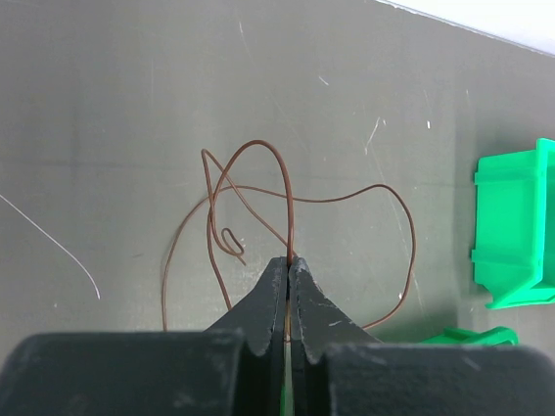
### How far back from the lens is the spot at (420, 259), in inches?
It's roughly 15.9in from the lens.

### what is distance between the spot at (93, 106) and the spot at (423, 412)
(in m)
0.295m

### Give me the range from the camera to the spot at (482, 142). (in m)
Looks like 0.451m.

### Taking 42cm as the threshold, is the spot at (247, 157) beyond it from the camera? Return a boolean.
False

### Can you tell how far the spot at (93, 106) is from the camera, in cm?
Close to 27.3cm.

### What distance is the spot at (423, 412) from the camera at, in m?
About 0.029m.

